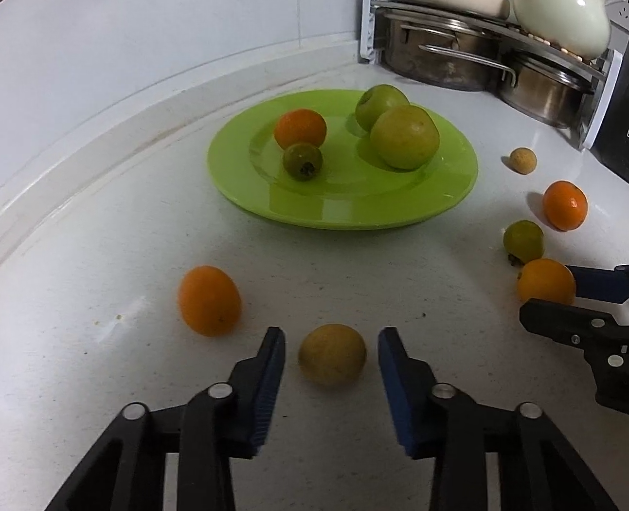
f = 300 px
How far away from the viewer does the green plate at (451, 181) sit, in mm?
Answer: 195mm
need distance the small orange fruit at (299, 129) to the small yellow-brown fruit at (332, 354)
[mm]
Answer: 167mm
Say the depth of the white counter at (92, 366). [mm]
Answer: 131mm
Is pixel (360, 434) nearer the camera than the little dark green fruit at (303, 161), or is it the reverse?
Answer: Pixel (360, 434)
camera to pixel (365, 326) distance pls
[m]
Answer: 0.147m
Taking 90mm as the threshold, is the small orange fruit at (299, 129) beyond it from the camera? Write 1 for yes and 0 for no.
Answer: 1
